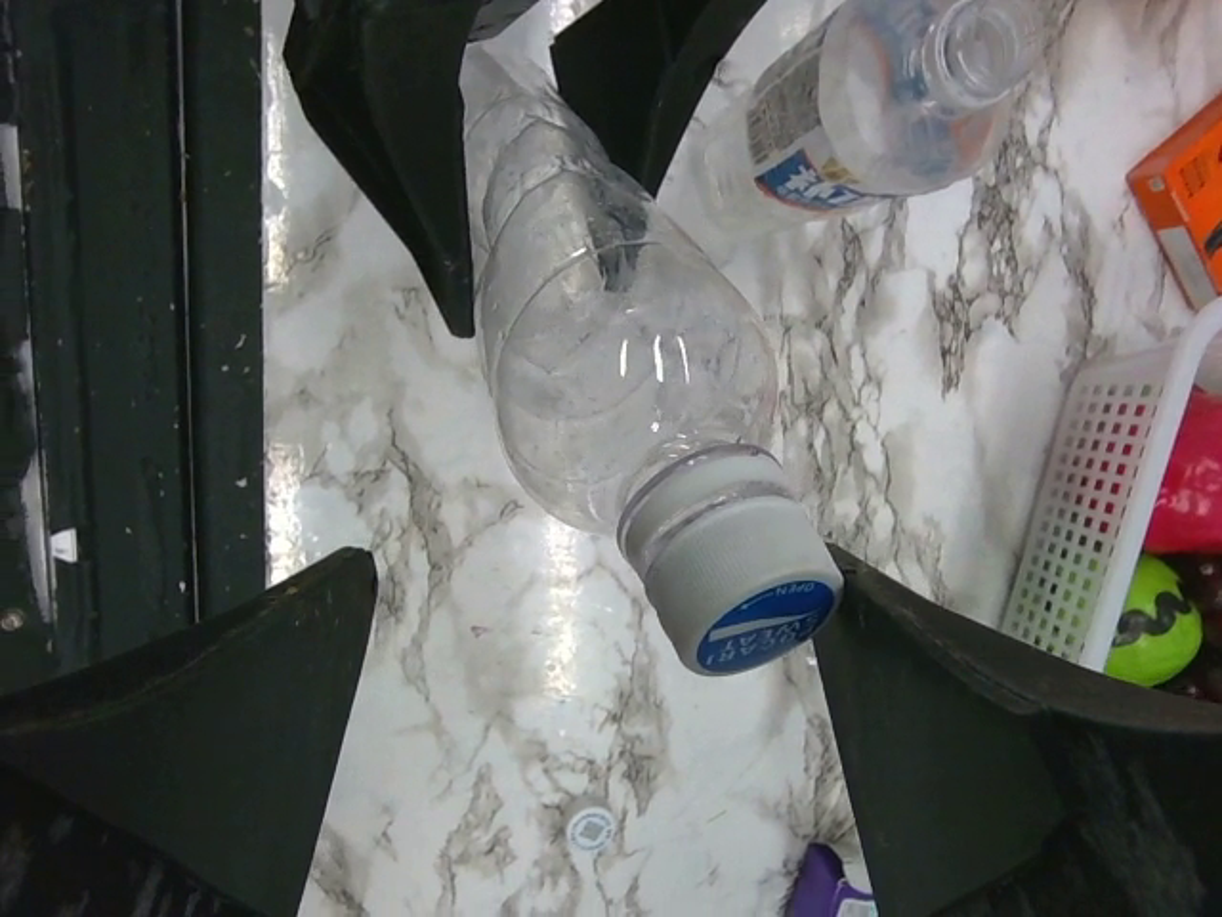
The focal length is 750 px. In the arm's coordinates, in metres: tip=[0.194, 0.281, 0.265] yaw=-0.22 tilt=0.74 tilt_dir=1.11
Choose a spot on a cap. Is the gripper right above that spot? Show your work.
Cap: at (745, 581)
Going straight down, the gripper lands at: (503, 429)
Error right in the image ≈ 0.018 m
Error up in the image ≈ 0.006 m, after correcting for the viewing angle (in raw pixels, the point is below the landing spot)
Image right, in the arm's axes = (cos(yaw), sin(yaw)) = (cos(-0.22), sin(-0.22)) = (0.976, -0.218)
Image up, in the arm's axes = (-sin(yaw), cos(yaw)) = (0.218, 0.976)
Move = error right × image right + error up × image up = 0.018 × (0.976, -0.218) + 0.006 × (0.218, 0.976) = (0.019, 0.002) m
New position = tip + move = (0.194, 0.281) + (0.019, 0.002) = (0.213, 0.283) m
Distance to move = √(0.019² + 0.002²) = 0.019 m
Lined up (within 0.02 m)? 0.019 < 0.02, so yes
